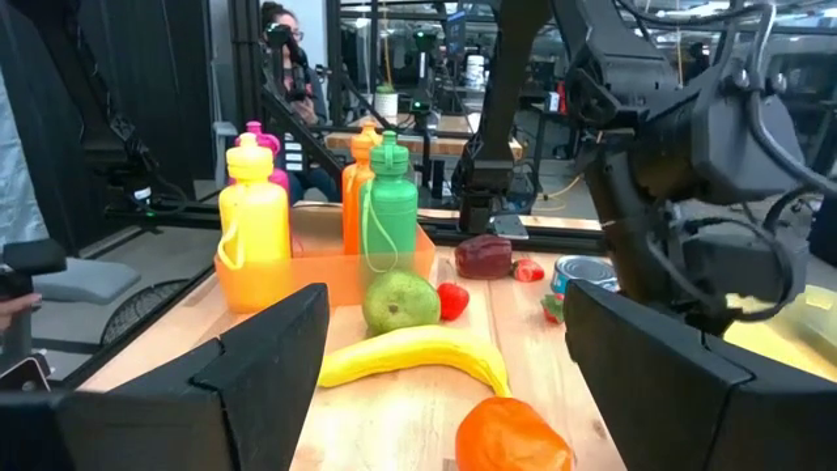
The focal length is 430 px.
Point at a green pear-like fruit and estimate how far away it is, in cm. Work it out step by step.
Pixel: (402, 305)
Endpoints: (363, 306), (436, 292)
Size in pixels = √((436 - 363)² + (306 - 292)²) = 74 px
Real size ≈ 7.6 cm
Depth = focal length · real size / size in pixels = 430 · 7.6 / 74 = 44.2 cm
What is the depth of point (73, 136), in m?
2.364
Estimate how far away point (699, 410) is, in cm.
6.3
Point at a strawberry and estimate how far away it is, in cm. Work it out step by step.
Pixel: (454, 296)
Endpoints: (453, 284), (453, 319)
Size in pixels = 319 - 284 = 35 px
Real size ≈ 4.0 cm
Depth = focal length · real size / size in pixels = 430 · 4.0 / 35 = 49.1 cm
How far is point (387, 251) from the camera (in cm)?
51.9
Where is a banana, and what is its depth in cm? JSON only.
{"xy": [423, 346], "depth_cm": 39.7}
